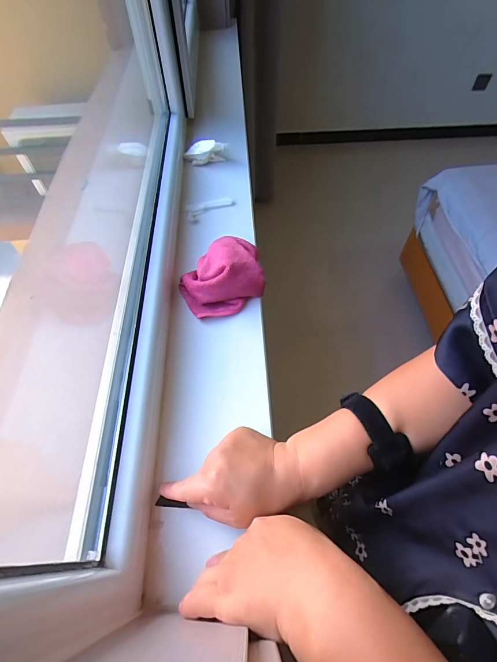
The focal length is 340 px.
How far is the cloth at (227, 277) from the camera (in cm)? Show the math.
Edges: (179, 281), (265, 281)
Real span ≈ 11.9 cm
Span in pixels = 265 − 179 = 86 px
Depth = focal length × real span ÷ span in pixels = 340 × 11.9 ÷ 86 = 47.0 cm
